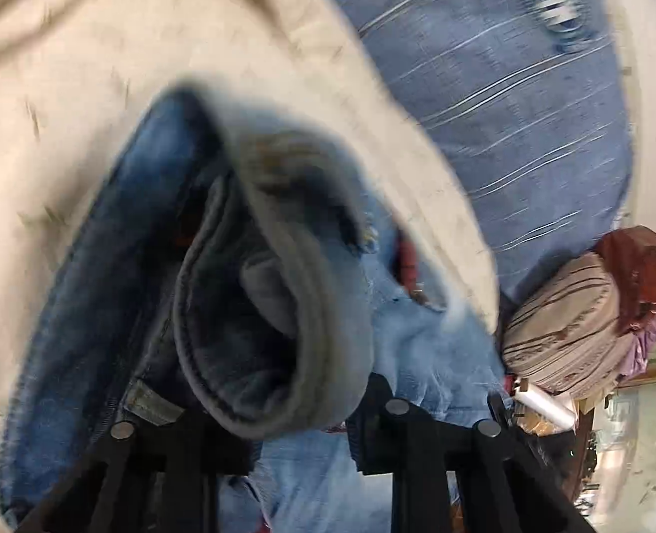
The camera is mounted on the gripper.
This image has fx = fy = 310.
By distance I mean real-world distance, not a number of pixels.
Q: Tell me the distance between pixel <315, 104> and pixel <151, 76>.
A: About 129 mm
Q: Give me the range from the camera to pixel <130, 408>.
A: About 85 mm
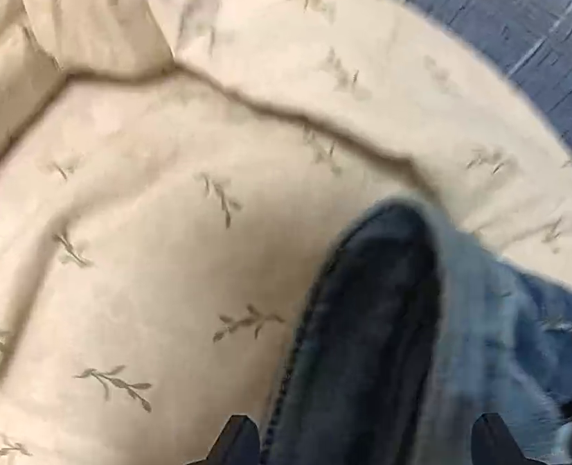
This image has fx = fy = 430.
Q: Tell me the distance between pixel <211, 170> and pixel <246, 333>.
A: About 56 mm
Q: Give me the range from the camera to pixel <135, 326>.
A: About 119 mm
